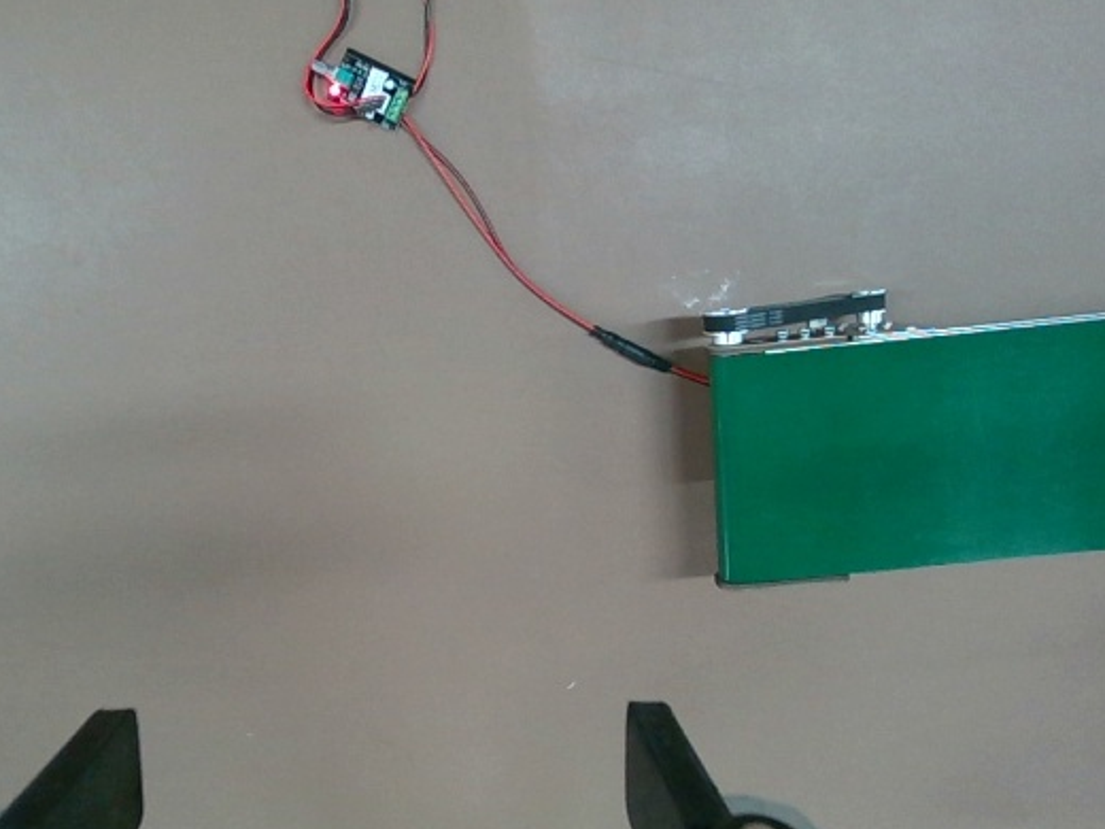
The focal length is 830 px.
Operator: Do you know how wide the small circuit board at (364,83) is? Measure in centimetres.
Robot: 3.3
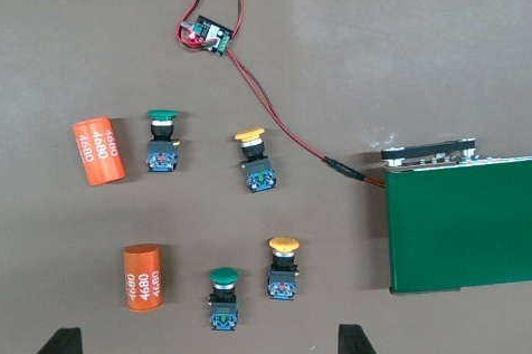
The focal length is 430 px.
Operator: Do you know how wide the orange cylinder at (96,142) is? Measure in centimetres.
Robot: 4.7
